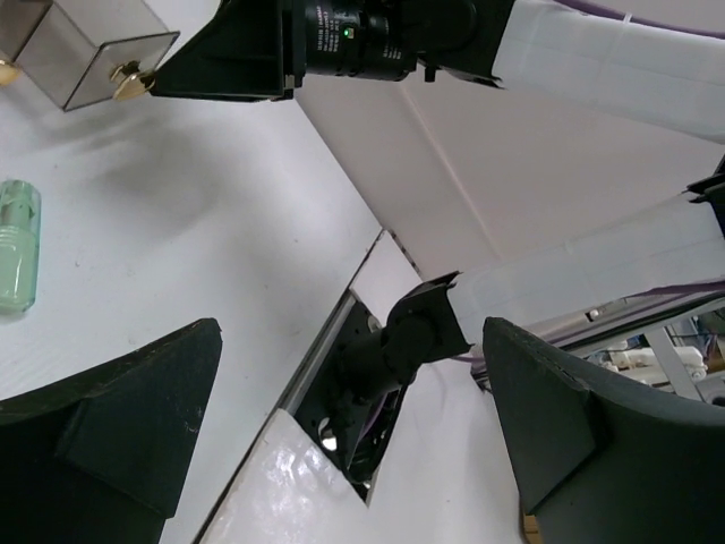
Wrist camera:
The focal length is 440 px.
Does the gold knob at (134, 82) have to be pushed rightward to align with the gripper, assuming the gripper remains in place? True or false?
true
Along the horizontal axis, is the end effector left of the green tube? True or false?
false
When the gold knob is moved to the green tube, is the motion up or down in the image?
down
